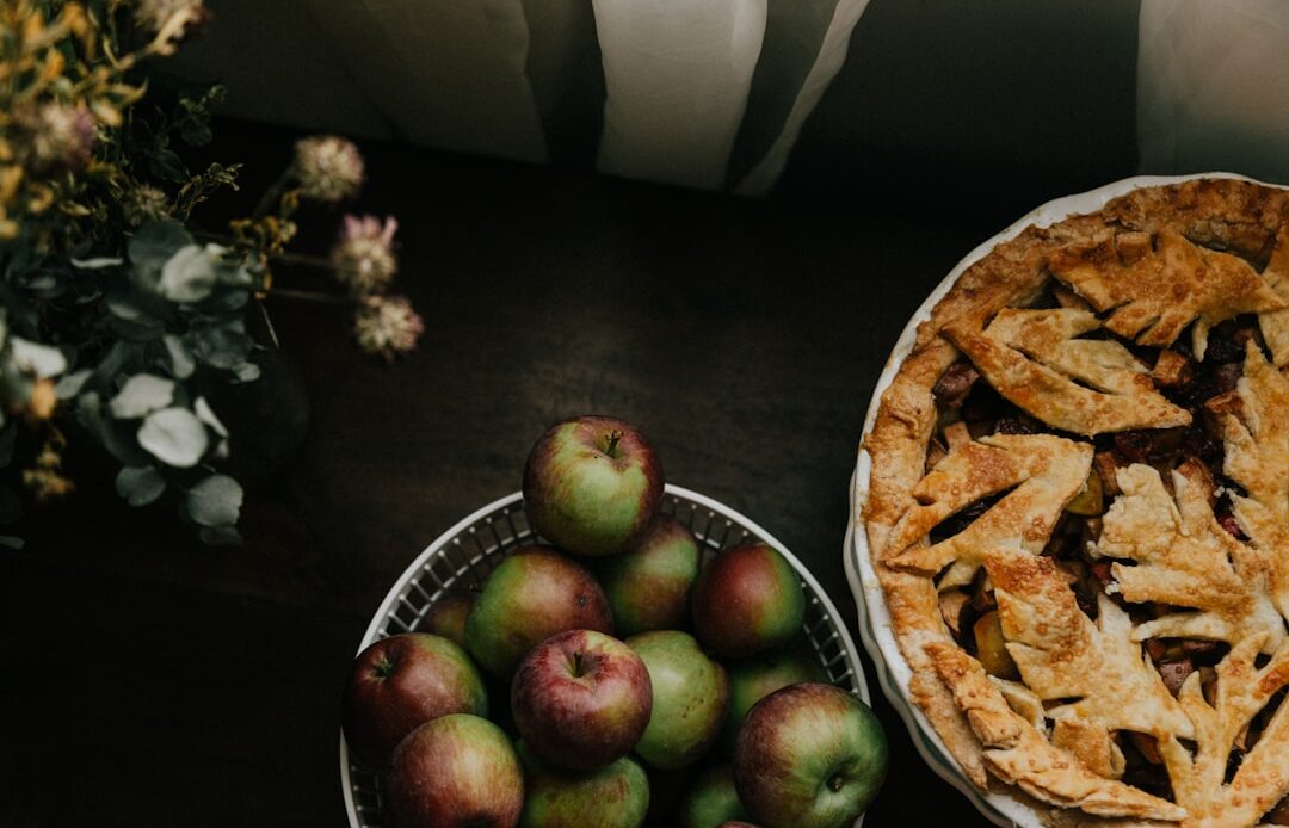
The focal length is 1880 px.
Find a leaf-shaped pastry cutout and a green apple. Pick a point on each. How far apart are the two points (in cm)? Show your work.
Leaf-shaped pastry cutout: pixel (1064, 372), depth: about 90.8 cm
Green apple: pixel (531, 607), depth: about 89.1 cm
Gap across the image: about 28.0 cm
Depth gap = 90.8 - 89.1 = 1.7 cm
Straight-line distance = sqrt(gap across the image^2 + depth gap^2) = sqrt(28.0^2 + 1.7^2) = 28.1 cm
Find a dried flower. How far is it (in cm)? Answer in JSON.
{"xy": [365, 254], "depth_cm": 74.1}
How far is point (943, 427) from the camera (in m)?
0.920
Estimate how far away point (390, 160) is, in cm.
108.9
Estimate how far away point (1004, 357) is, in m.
0.897
